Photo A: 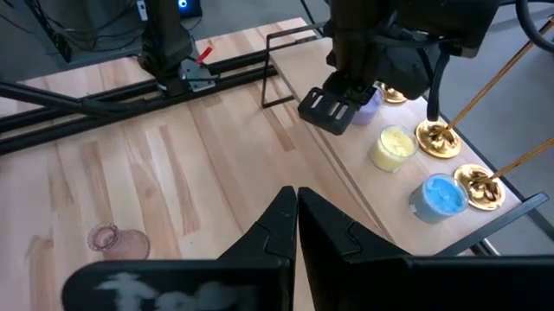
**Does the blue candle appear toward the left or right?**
right

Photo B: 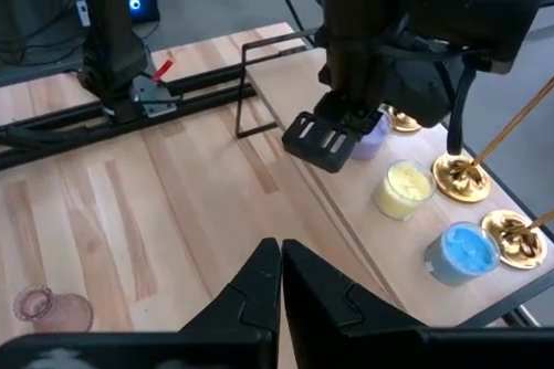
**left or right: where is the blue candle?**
right

